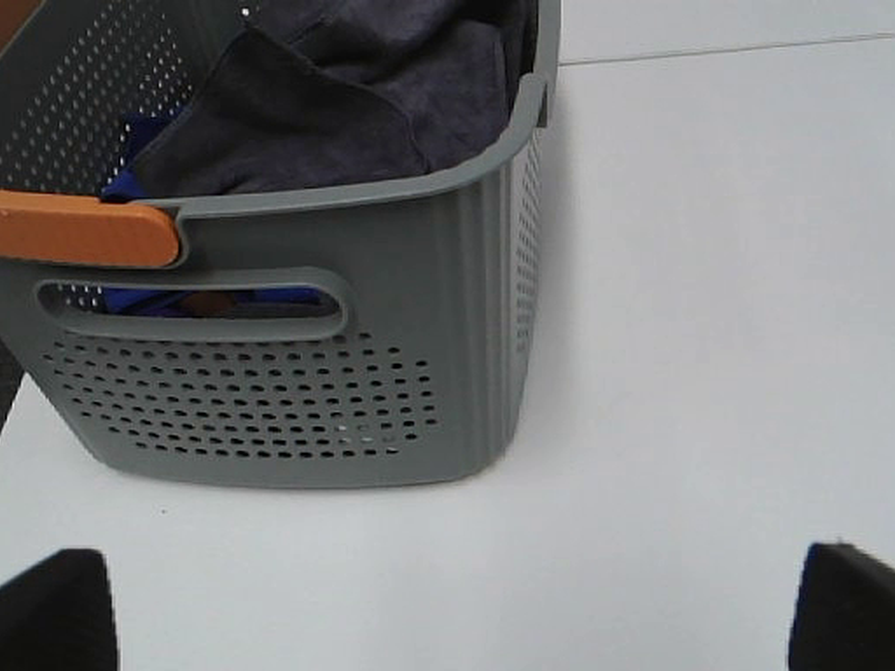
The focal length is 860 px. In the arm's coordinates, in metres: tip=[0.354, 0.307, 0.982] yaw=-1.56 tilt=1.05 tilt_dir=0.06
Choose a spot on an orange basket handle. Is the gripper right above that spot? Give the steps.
Orange basket handle: at (30, 217)
Where the gripper would land: below the image
Gap right in the image ≈ -0.148 m
Gap up in the image ≈ 0.179 m
Image right, in the arm's axes = (cos(yaw), sin(yaw)) = (cos(-1.56), sin(-1.56)) = (0.011, -1.000)
Image up, in the arm's axes = (-sin(yaw), cos(yaw)) = (1.000, 0.011)
Move = gap right · image right + gap up · image up = -0.148 · (0.011, -1.000) + 0.179 · (1.000, 0.011) = (0.177, 0.150) m
New position = tip + move = (0.354, 0.307) + (0.177, 0.150) = (0.531, 0.457) m
Distance to move = √(0.177² + 0.150²) = 0.232 m
Lined up (within 0.02 m)? 0.232 ≥ 0.02, so no
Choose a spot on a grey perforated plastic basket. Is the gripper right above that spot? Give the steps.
Grey perforated plastic basket: at (292, 394)
Where the gripper would land: below the image
Gap right in the image ≈ -0.081 m
Gap up in the image ≈ 0.179 m
Image right, in the arm's axes = (cos(yaw), sin(yaw)) = (cos(-1.56), sin(-1.56)) = (0.011, -1.000)
Image up, in the arm's axes = (-sin(yaw), cos(yaw)) = (1.000, 0.011)
Move = gap right · image right + gap up · image up = -0.081 · (0.011, -1.000) + 0.179 · (1.000, 0.011) = (0.178, 0.083) m
New position = tip + move = (0.354, 0.307) + (0.178, 0.083) = (0.532, 0.390) m
Distance to move = √(0.178² + 0.083²) = 0.196 m
Lined up (within 0.02 m)? 0.196 ≥ 0.02, so no
